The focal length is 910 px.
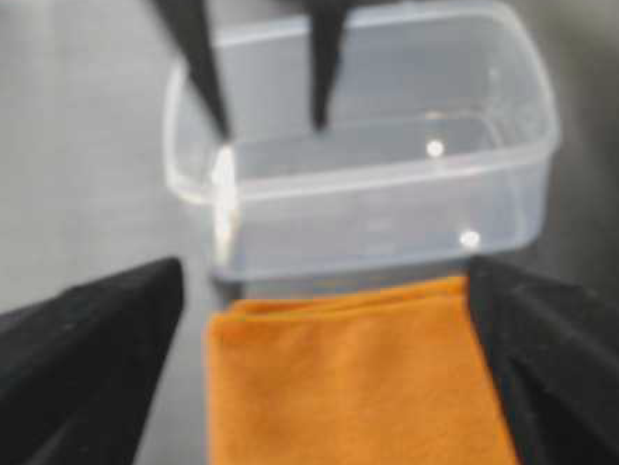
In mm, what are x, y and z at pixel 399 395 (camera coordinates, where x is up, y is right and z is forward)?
(-82, 45, 461)

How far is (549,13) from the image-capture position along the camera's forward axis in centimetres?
71.0

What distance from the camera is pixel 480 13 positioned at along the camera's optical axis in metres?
0.578

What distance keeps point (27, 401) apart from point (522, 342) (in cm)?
5.3

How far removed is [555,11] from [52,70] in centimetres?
39.7

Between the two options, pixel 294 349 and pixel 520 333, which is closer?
pixel 520 333

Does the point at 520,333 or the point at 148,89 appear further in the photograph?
the point at 148,89

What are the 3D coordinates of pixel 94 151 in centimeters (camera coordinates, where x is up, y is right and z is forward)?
(5.9, -15.5, 65.8)

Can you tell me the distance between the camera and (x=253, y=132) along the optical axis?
0.638m

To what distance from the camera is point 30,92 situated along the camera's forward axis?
2.330 ft

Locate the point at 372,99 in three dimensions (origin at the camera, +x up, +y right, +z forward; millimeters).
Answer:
(92, 43, 629)

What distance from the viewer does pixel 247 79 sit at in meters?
0.605

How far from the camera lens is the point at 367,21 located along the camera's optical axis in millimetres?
586

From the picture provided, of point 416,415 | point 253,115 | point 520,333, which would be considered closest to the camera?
point 520,333

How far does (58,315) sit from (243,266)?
0.429 metres

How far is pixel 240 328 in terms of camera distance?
0.501m

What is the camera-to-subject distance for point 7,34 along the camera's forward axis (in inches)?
30.16

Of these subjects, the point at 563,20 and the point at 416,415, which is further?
the point at 563,20

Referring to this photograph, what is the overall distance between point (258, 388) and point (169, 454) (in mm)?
353

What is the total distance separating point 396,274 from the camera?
0.540 meters

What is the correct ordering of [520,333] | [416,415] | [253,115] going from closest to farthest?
[520,333]
[416,415]
[253,115]

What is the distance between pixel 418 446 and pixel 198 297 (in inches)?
13.21

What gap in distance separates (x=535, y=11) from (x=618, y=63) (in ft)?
0.284
